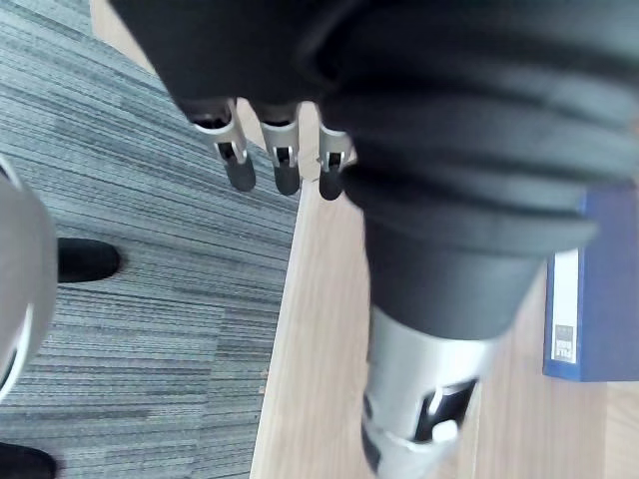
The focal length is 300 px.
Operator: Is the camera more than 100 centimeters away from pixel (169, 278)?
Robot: No.
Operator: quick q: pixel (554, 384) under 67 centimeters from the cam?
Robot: Yes.
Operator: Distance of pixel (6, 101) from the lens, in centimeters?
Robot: I'd say 43.8 centimeters.
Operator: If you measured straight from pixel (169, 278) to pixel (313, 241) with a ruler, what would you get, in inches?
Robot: 11.0 inches
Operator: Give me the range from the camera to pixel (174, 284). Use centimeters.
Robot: About 54.8 centimeters from the camera.
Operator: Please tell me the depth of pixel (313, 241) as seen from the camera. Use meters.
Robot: I'd estimate 0.632 meters.
